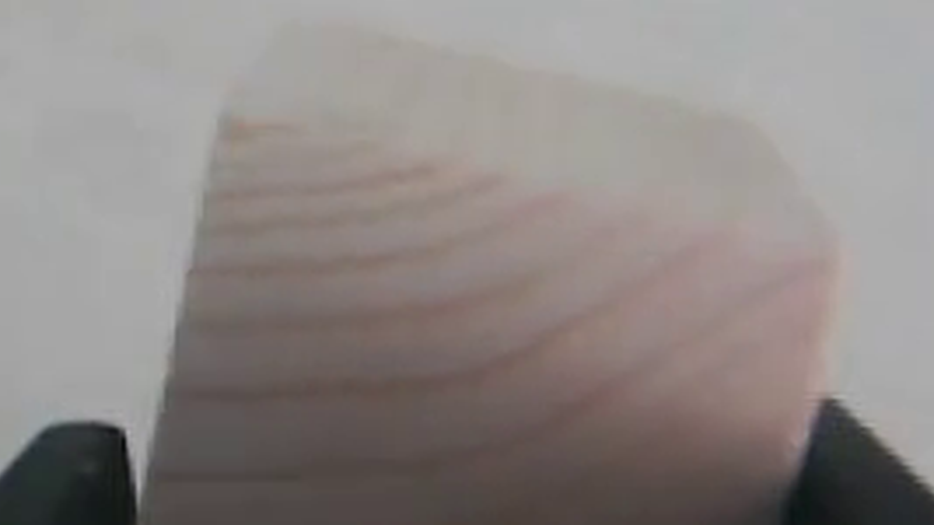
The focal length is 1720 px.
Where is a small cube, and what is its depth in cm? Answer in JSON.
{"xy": [494, 390], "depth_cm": 10.5}
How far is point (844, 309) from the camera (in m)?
0.266
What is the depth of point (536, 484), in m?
0.105
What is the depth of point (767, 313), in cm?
10.4
